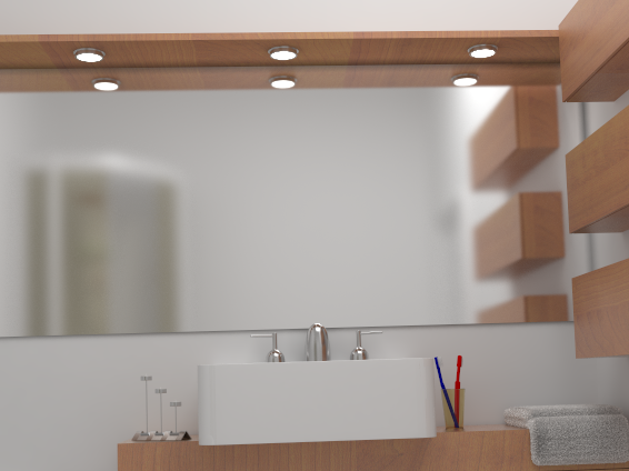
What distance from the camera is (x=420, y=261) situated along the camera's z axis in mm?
3271

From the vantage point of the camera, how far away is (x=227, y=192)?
328cm

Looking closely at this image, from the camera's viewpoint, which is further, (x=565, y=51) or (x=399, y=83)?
(x=399, y=83)

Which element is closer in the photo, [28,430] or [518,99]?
[28,430]

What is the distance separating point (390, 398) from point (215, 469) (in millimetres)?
562

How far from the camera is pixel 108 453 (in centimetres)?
315

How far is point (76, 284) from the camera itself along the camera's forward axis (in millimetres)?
3218

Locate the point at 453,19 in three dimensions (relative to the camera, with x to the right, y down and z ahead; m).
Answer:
(0.46, -0.71, 3.26)

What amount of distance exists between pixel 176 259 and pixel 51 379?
56 cm

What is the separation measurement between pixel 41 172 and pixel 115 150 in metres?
0.25

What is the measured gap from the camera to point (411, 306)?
3247 millimetres

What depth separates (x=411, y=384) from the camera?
8.78ft

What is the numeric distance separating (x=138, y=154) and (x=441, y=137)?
1.01m

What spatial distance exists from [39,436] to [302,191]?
1163 mm

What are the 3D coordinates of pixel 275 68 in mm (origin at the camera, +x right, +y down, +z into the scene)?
(-132, -559, 3349)

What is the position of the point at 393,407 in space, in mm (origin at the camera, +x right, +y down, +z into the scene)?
(217, 469, 2663)

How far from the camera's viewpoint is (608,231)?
9.76 feet

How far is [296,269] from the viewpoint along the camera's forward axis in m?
3.25

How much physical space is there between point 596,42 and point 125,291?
1640 mm

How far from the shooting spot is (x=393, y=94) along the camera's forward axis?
3351 mm
